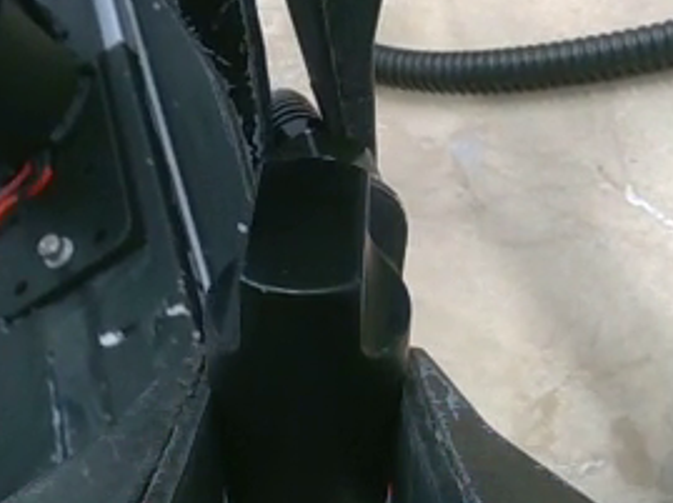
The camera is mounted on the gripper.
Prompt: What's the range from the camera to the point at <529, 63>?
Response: Around 31.8 centimetres

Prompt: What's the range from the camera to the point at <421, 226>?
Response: Around 32.1 centimetres

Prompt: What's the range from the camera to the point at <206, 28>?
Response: Around 15.3 centimetres

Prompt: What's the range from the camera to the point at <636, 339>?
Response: Around 26.5 centimetres

